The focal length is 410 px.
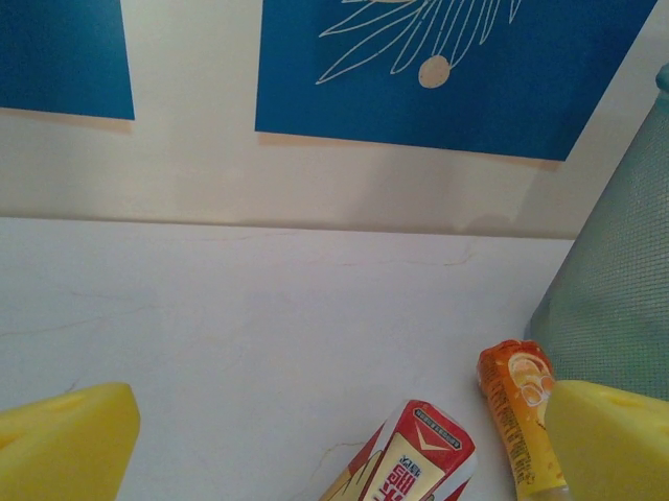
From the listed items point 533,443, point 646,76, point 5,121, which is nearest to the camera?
point 533,443

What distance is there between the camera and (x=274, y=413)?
0.337 m

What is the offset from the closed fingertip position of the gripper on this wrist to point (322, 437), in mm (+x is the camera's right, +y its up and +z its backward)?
(-12, -116, -235)

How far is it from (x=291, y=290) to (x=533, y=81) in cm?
37.0

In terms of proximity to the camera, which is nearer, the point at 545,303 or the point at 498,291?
the point at 545,303

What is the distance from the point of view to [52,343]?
351 mm

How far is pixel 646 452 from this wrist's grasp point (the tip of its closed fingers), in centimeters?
5.6

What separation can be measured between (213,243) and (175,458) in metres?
0.253

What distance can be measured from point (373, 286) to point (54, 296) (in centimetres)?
32.6

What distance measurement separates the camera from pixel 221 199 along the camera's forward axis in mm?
504

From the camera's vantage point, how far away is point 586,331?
357 mm

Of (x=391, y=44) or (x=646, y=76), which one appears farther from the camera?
(x=646, y=76)

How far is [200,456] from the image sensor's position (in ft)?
0.988

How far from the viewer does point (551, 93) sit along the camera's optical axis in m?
0.489

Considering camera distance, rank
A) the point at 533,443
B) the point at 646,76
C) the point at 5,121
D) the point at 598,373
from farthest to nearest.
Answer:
the point at 646,76 > the point at 5,121 > the point at 598,373 > the point at 533,443

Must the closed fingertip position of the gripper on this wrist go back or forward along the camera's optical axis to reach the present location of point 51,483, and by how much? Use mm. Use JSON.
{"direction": "back", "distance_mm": 25}

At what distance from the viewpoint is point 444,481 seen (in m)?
0.255

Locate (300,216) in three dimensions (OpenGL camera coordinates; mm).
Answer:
(-45, 44, -540)

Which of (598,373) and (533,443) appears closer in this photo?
(533,443)

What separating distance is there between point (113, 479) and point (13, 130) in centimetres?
46.3

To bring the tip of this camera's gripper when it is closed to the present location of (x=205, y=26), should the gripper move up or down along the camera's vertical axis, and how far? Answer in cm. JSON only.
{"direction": "up", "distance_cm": 24.6}

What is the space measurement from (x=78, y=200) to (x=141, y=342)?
8.46 inches

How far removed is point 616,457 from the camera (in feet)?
0.235

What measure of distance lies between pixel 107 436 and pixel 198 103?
1.332ft

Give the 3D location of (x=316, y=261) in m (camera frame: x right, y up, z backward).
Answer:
(-0.023, -0.014, -0.499)

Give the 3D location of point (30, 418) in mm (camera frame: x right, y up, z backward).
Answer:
(-55, -31, -74)

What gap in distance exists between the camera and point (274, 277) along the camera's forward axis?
1.524ft
